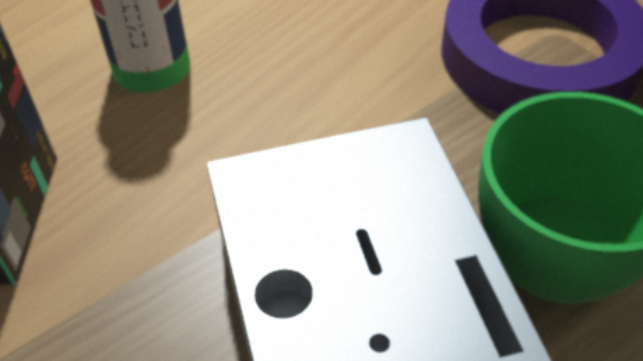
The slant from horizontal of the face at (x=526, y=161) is 75 degrees.
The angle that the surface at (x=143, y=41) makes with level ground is 90 degrees.
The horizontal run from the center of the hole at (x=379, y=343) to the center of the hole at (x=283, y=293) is 40 mm.
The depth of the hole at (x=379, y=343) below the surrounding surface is 8 mm.
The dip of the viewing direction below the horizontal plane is 49 degrees.
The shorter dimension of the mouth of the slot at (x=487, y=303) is 9 mm.
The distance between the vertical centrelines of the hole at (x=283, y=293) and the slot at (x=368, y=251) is 37 mm.
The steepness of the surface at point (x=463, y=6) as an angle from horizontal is 0 degrees.
